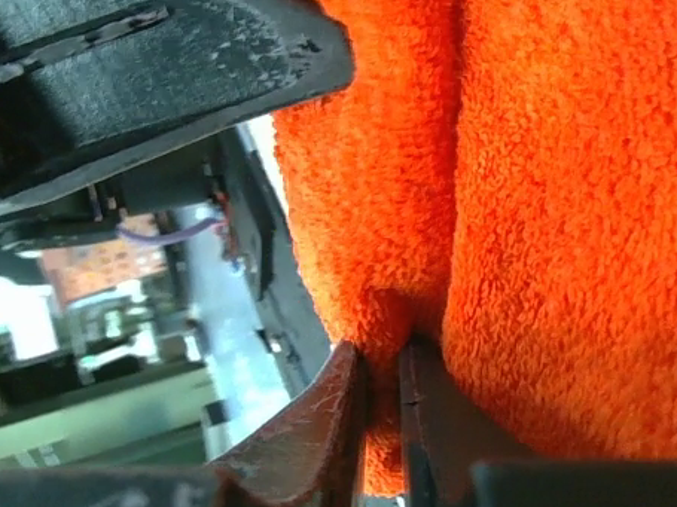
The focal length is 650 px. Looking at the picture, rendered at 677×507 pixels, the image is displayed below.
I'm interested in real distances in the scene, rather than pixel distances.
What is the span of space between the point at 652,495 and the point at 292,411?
7.1 centimetres

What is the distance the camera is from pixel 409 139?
0.401 feet

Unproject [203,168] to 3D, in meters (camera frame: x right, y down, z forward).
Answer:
(-0.080, -0.051, 0.398)

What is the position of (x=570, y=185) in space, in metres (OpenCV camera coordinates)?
(0.037, -0.011, 0.099)

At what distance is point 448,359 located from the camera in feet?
0.401

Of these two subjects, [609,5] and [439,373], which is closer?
[609,5]

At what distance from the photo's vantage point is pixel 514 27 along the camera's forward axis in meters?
0.105

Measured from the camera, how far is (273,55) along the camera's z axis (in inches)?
4.79

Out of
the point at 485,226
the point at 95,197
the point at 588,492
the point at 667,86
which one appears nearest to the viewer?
the point at 588,492

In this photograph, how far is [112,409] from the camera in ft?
12.811

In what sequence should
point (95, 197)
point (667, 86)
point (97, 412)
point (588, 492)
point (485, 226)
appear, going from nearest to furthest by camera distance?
point (588, 492) < point (667, 86) < point (485, 226) < point (95, 197) < point (97, 412)

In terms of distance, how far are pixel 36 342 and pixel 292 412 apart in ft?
12.723

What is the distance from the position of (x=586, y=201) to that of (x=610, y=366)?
0.026 metres

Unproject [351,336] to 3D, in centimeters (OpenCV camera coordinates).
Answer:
(0.3, 1.7, 13.5)

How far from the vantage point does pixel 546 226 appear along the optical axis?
0.339 feet

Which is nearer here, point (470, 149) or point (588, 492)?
point (588, 492)

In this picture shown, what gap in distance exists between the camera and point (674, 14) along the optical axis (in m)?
0.081

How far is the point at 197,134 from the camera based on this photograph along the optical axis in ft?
0.441

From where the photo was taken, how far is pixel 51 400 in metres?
3.876

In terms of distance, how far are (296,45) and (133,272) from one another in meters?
0.874

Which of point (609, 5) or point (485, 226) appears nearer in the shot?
point (609, 5)

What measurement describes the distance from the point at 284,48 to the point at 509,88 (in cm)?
4.2

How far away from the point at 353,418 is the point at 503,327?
0.031m
